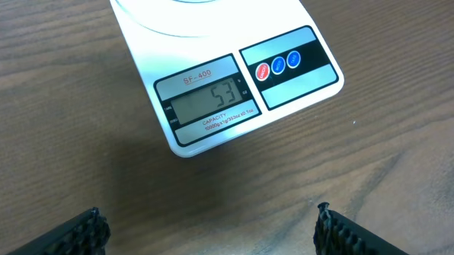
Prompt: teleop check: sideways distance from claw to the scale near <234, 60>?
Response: right: 19 mm

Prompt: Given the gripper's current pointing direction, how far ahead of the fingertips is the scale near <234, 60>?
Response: about 134 mm

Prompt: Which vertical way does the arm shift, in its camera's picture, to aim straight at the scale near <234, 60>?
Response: up

